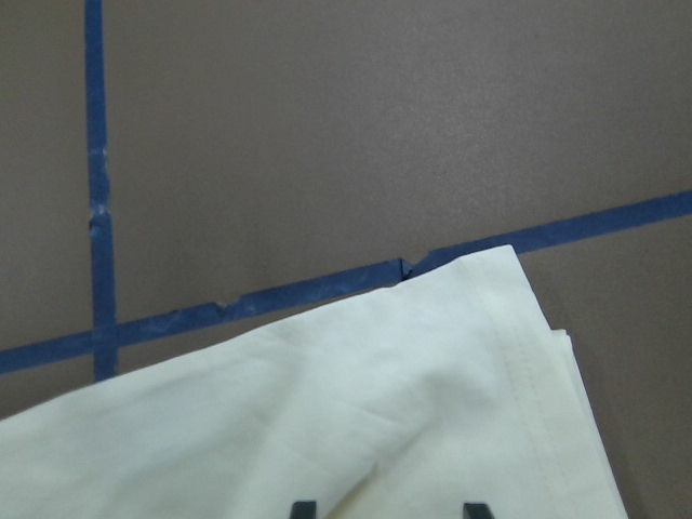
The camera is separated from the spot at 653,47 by 228 mm.
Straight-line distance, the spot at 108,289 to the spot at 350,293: 103 mm.
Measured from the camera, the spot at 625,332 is 183 mm away.
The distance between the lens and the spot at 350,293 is 200 mm.
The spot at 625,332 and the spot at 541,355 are 33 mm apart.
